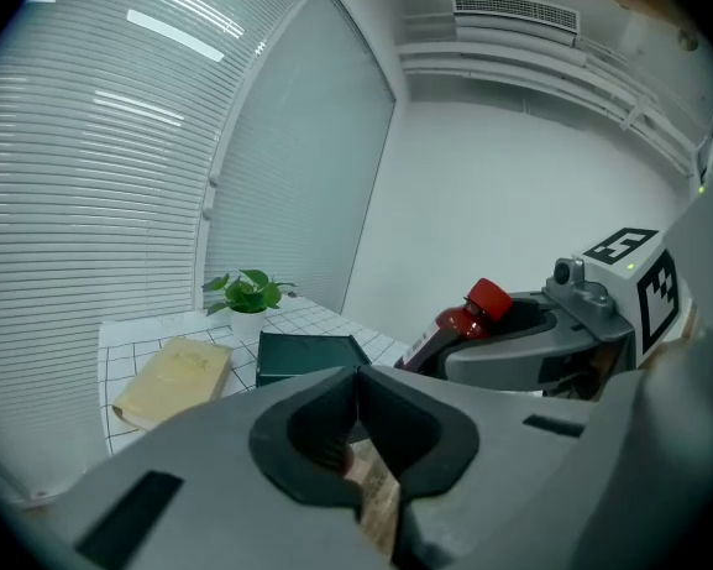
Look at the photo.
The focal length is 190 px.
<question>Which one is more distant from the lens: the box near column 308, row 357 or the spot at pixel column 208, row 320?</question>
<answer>the spot at pixel column 208, row 320</answer>
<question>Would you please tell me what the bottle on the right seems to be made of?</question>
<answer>It seems to be made of plastic.</answer>
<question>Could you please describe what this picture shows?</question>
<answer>A wrist-camera view shows gripper jaws in front of a white table with a grid pattern, holding a potted plant, a yellowish book-like object and a dark green box-like object, while another gripper at the right holds a red-capped bottle.</answer>
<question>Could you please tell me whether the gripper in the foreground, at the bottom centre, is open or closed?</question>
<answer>It appears to be closed, with the tips of its jaws together.</answer>
